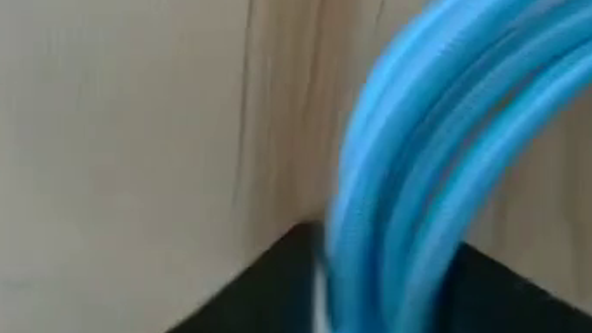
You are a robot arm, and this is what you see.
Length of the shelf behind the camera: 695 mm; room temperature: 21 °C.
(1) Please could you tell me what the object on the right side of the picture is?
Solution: A coiled blue cable or cord
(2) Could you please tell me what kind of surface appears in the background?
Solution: A light, wood-grained surface
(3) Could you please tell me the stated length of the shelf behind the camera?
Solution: The shelf behind the camera is stated to be 695 mm long.
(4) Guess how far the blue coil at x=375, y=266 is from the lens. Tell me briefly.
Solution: It's about 4 inches away.
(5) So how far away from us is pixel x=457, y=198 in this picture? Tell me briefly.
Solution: Around 3 inches.
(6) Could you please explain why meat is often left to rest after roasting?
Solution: Resting lets the juices settle back through the meat, so that fewer run out when it is carved.
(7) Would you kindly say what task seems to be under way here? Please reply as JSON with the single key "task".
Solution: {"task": "handling a coiled blue cable or cord"}
